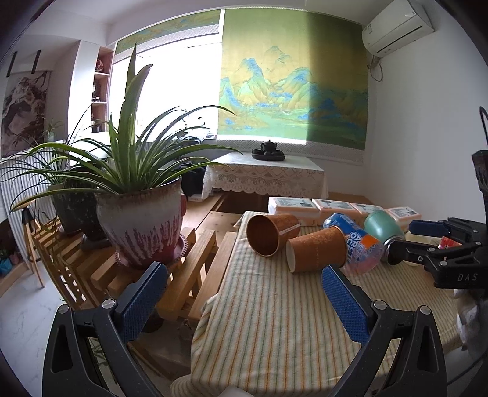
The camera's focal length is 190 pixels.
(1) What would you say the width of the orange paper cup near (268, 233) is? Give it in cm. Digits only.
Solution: 9.7
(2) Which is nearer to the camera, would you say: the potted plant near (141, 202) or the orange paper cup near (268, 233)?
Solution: potted plant
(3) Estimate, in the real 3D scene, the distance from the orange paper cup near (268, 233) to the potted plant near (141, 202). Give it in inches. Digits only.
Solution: 8.7
